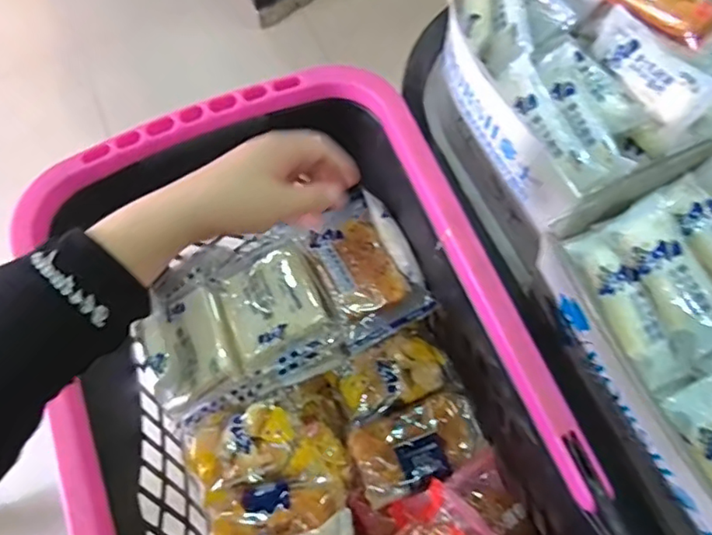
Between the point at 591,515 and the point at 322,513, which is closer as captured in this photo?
the point at 591,515

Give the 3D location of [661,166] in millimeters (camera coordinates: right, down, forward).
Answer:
(235, -78, 451)

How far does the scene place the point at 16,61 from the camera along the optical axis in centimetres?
178.5

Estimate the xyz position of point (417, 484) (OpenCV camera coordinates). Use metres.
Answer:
(0.061, 0.215, 0.580)

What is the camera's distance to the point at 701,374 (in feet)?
1.427

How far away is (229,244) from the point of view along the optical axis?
2.507ft

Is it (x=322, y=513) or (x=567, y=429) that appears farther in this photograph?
(x=322, y=513)

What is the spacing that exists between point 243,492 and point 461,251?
328mm

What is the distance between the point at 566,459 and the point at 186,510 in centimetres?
37.2

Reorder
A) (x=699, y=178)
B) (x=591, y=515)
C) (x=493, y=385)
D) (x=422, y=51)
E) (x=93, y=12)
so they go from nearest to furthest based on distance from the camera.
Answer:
(x=591, y=515), (x=699, y=178), (x=493, y=385), (x=422, y=51), (x=93, y=12)

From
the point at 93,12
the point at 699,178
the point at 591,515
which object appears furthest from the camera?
the point at 93,12

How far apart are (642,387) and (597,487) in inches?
3.14

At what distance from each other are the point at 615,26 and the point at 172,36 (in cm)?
169.7

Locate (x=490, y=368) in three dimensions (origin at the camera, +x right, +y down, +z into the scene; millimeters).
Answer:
(119, 90, 522)

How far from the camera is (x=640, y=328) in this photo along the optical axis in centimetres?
43.3

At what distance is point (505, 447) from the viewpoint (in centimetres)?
56.5

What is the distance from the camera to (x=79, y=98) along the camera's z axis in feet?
6.095

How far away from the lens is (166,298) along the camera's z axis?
2.135 feet

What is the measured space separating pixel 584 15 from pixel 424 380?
1.254ft

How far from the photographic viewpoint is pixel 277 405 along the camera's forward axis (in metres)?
0.630

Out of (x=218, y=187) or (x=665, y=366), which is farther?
(x=665, y=366)

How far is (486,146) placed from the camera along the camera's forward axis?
53.6 centimetres

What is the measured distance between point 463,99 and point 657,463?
1.112 feet
